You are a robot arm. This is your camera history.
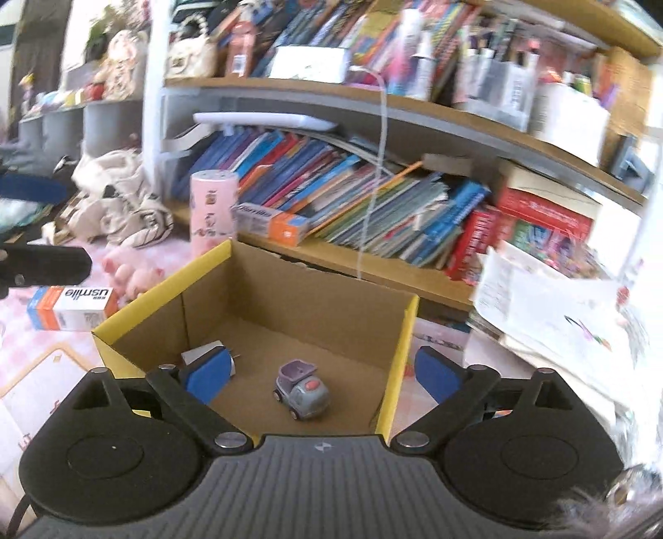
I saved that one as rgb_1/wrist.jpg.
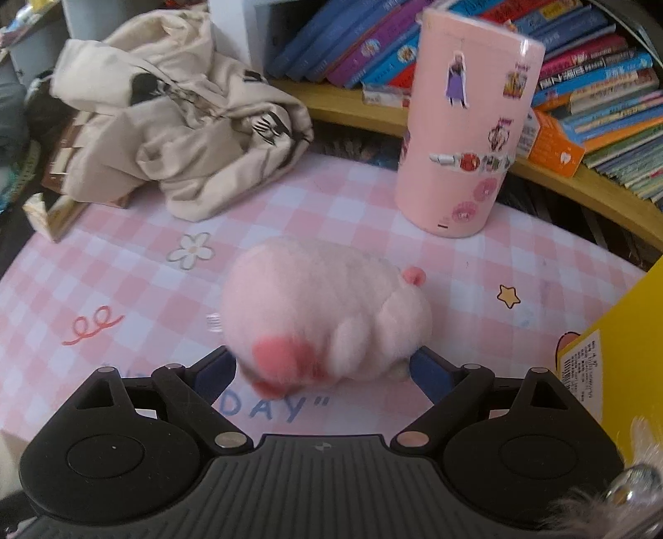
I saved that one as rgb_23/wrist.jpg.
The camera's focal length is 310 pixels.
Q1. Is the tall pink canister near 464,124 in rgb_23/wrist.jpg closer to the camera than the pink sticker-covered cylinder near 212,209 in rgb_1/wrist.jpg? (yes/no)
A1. Yes.

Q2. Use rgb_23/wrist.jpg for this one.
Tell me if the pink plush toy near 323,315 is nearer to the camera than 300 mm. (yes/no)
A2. Yes.

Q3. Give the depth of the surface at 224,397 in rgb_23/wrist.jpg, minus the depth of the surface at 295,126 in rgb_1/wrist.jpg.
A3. -274 mm.

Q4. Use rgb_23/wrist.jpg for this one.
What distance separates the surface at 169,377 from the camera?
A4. 81 mm.

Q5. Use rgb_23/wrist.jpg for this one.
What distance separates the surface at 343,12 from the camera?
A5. 239 mm.

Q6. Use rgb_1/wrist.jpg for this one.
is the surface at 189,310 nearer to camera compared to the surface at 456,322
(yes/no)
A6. Yes.

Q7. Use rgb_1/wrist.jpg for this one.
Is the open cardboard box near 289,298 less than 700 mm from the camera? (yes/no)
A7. Yes.

